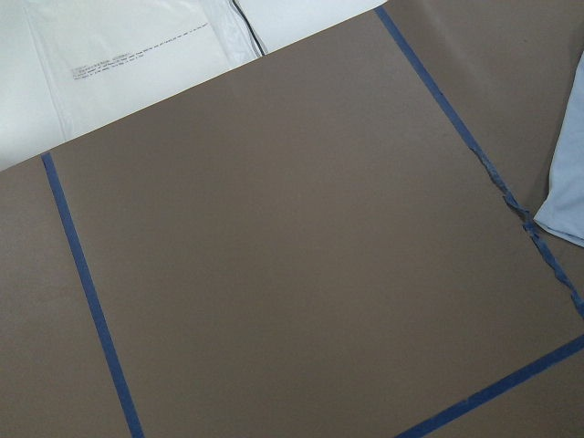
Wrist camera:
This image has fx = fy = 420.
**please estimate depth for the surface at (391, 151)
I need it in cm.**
43.3 centimetres

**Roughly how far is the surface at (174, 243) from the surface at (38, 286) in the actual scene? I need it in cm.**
13.6 centimetres

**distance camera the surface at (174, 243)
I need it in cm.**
41.5 centimetres

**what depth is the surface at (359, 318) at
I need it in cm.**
38.7 centimetres

